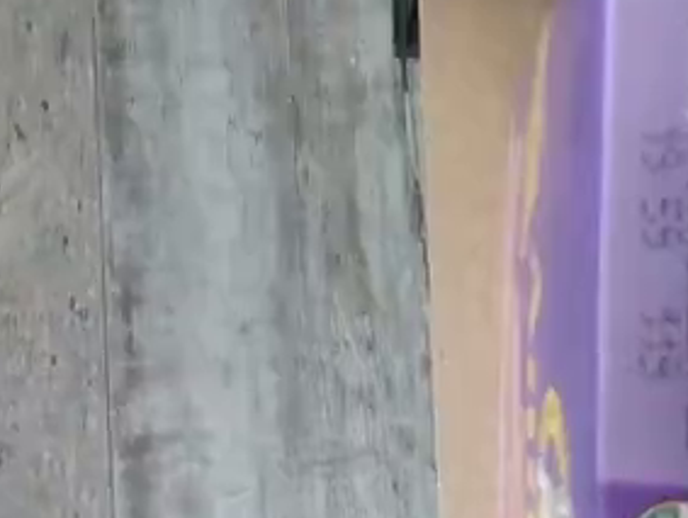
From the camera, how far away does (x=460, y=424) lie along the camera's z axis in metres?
0.343

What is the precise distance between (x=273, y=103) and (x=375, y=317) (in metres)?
0.067

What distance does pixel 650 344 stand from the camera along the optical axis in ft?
0.460

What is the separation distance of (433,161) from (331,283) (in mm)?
82

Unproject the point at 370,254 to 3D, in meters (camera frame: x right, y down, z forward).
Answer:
(0.008, -0.001, 0.415)

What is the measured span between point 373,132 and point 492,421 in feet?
0.356

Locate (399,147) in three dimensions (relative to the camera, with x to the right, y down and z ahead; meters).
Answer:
(0.016, -0.032, 0.415)

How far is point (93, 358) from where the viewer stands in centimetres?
41.6

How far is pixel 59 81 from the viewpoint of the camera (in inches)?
16.42

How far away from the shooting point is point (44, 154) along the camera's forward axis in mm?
417

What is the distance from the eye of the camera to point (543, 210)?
19.4 cm

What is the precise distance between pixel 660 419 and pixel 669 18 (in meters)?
0.039

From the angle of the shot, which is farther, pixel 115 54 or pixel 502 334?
pixel 115 54

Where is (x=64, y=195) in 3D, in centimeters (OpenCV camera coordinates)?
(-7.8, -1.8, 41.7)

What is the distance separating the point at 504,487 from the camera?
27.5 centimetres

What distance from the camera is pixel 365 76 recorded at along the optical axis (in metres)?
0.416

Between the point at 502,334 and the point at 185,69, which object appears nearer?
the point at 502,334

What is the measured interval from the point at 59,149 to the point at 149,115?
0.027m

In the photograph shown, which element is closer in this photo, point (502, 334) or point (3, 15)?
point (502, 334)

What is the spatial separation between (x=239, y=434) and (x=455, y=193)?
0.365 feet

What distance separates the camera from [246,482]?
0.415m
